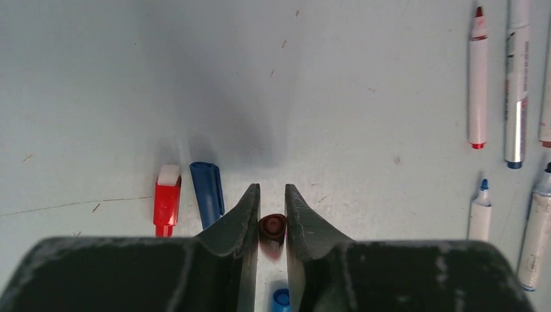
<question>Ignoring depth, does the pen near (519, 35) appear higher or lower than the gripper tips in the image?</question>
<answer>higher</answer>
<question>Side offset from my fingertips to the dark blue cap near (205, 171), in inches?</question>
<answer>1.4in left</answer>
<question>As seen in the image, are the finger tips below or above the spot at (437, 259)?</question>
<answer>above</answer>
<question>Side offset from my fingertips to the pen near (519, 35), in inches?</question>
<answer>5.7in right</answer>
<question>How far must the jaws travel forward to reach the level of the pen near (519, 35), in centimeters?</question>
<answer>7.6cm</answer>
